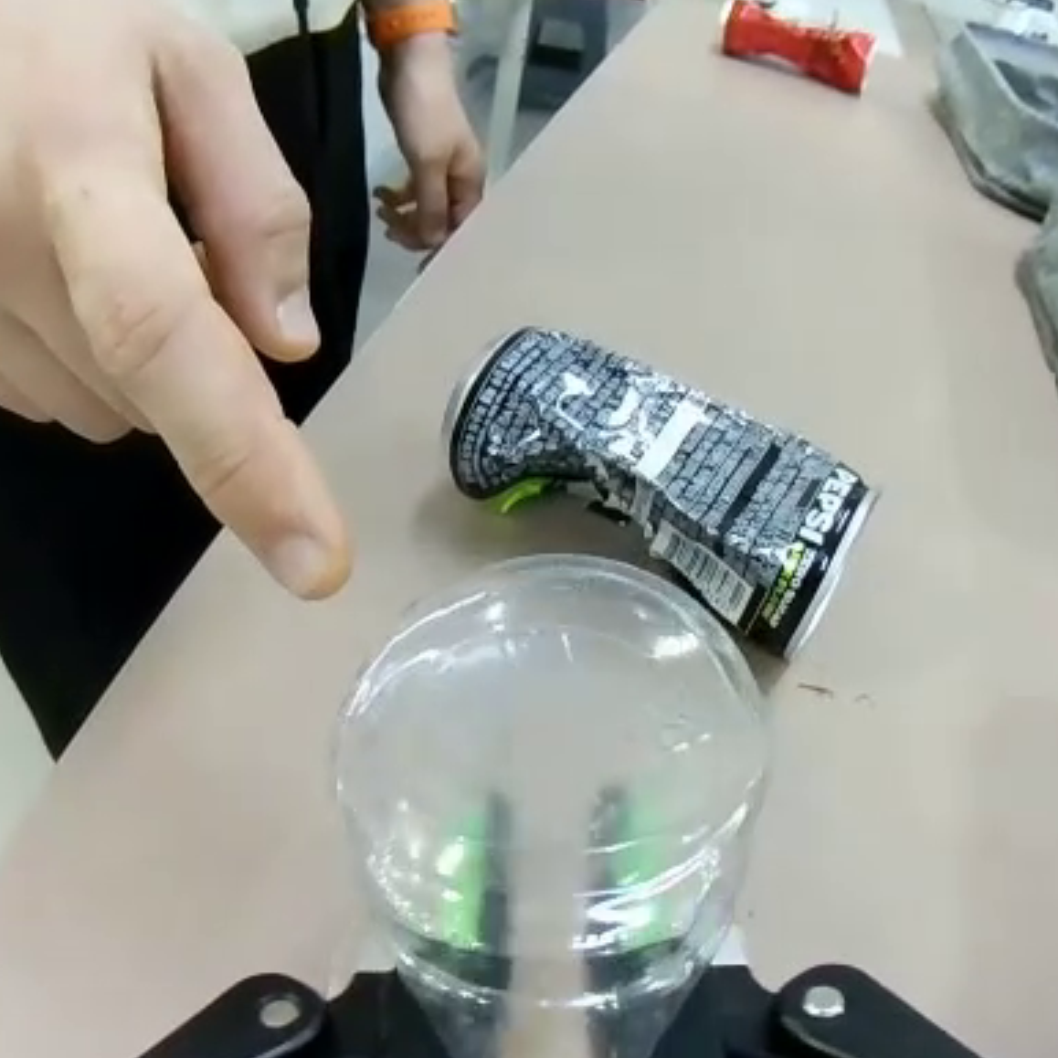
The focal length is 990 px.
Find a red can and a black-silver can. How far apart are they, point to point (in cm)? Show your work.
Red can: pixel (796, 45), depth ≈ 68.0 cm
Black-silver can: pixel (664, 467), depth ≈ 24.6 cm
Offset in the image plane ≈ 45.8 cm
Depth offset = 68.0 - 24.6 = 43.4 cm
Total distance = √(offset in the image plane² + depth offset²) = √(45.8² + 43.4²) = 63.1 cm
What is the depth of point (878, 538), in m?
0.304
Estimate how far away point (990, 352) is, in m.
0.409
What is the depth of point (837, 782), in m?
0.238
